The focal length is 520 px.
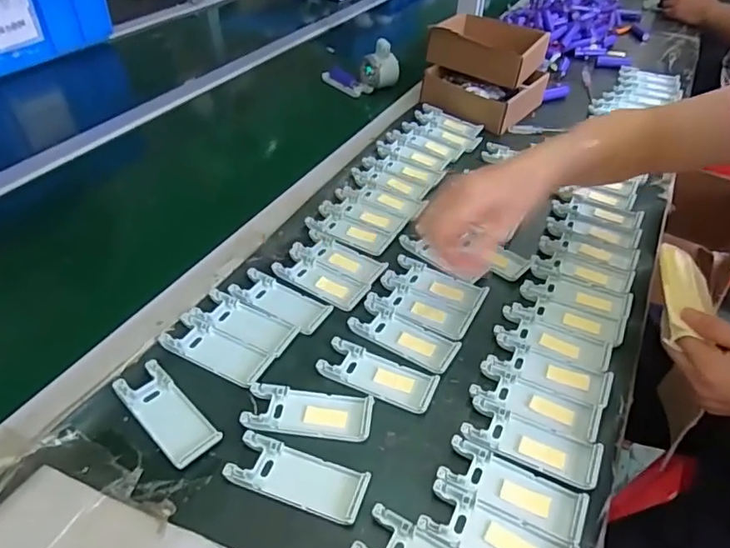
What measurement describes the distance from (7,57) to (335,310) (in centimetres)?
83.4

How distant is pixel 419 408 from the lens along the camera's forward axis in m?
0.448

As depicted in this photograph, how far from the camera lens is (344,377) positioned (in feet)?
1.538

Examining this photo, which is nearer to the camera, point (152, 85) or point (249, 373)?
point (249, 373)

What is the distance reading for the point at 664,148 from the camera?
0.516 m

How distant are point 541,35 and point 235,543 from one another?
833mm

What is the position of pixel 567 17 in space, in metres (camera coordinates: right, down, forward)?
(0.435, -0.551, 1.107)

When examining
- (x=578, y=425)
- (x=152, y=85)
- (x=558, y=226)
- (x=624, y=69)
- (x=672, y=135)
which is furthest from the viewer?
(x=152, y=85)

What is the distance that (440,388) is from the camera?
464 mm

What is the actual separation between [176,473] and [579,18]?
1.157 meters

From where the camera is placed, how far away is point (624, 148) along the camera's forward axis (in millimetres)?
514

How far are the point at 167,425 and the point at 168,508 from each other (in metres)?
0.075

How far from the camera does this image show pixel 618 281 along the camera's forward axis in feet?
1.837

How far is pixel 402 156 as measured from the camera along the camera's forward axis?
74.0 centimetres

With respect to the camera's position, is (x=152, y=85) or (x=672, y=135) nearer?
(x=672, y=135)

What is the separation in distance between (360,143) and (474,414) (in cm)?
46.2

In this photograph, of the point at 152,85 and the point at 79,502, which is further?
the point at 152,85

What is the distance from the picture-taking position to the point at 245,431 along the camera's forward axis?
0.425 m

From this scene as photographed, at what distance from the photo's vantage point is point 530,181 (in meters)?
0.458

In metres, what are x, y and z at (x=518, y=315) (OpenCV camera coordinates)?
(0.154, 0.041, 0.525)

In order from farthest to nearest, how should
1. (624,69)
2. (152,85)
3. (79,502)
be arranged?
(152,85) > (624,69) > (79,502)

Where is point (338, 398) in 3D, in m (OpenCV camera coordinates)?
(-0.023, 0.107, 0.455)

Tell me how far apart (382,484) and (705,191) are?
1100 mm
